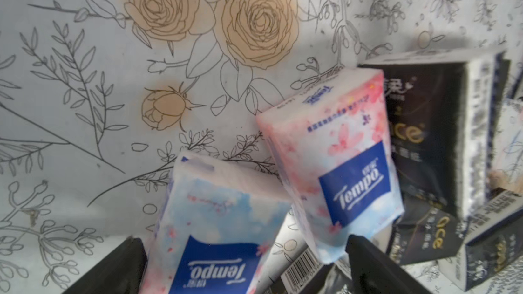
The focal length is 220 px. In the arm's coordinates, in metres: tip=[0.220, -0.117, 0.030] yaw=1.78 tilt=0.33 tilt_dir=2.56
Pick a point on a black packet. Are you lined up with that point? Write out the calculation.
Black packet: pixel (429, 232)
Going straight down, the gripper lands at: (241, 246)
Error right in the picture ≈ 0.112 m
Error up in the picture ≈ -0.015 m, after correcting for the viewing angle (in raw pixels, the point is above the landing spot)
Picture right, in the arm's axes = (cos(yaw), sin(yaw)) = (cos(1.78), sin(1.78)) = (-0.208, 0.978)
Picture up, in the arm's axes = (-sin(yaw), cos(yaw)) = (-0.978, -0.208)
Move = error right × picture right + error up × picture up = 0.112 × (-0.208, 0.978) + (-0.015) × (-0.978, -0.208) = (-0.009, 0.113) m
Goal = tip + move = (0.220, -0.117) + (-0.009, 0.113) = (0.211, -0.004) m
Length of the move = √((-0.009)² + 0.113²) = 0.113 m
Lined up (within 0.02 m)? 0.113 ≥ 0.02, so no
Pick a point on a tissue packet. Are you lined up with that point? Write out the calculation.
Tissue packet: pixel (227, 203)
Going straight down, the gripper lands at: (241, 246)
Error right in the picture ≈ -0.006 m
Error up in the picture ≈ 0.024 m
Picture right, in the arm's axes = (cos(yaw), sin(yaw)) = (cos(1.78), sin(1.78)) = (-0.208, 0.978)
Picture up, in the arm's axes = (-sin(yaw), cos(yaw)) = (-0.978, -0.208)
Move = error right × picture right + error up × picture up = -0.006 × (-0.208, 0.978) + 0.024 × (-0.978, -0.208) = (-0.022, -0.011) m
Goal = tip + move = (0.220, -0.117) + (-0.022, -0.011) = (0.198, -0.128) m
Length of the move = √((-0.022)² + (-0.011)²) = 0.025 m
Lined up (within 0.02 m)? 0.025 ≥ 0.02, so no
